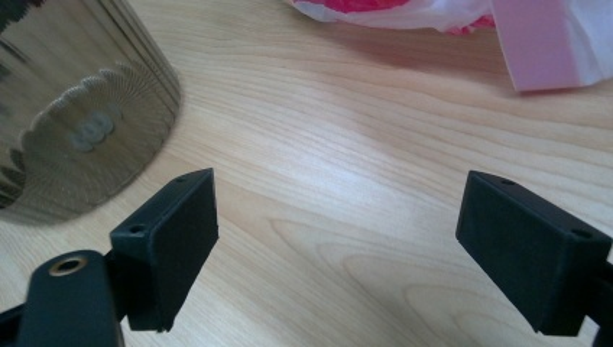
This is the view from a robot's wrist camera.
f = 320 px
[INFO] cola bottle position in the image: Cola bottle not found
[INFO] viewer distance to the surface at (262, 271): 15.9 centimetres
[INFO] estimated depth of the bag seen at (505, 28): 15.4 centimetres
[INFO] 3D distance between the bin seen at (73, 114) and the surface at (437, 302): 21.3 centimetres
